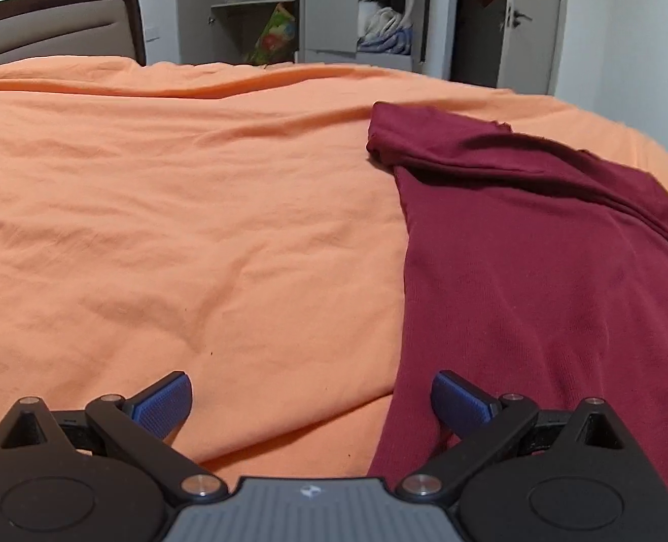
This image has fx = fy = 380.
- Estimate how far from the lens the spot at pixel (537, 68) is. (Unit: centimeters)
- About 207.3 centimeters from the camera.
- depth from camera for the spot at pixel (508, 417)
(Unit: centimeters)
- It's roughly 8.4 centimeters from the lens.
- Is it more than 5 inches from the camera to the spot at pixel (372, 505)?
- Nope
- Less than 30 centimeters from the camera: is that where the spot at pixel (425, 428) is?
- Yep
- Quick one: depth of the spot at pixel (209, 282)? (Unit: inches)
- It's 7.9 inches away.
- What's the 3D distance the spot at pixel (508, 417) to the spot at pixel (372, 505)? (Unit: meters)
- 0.045 meters or so.
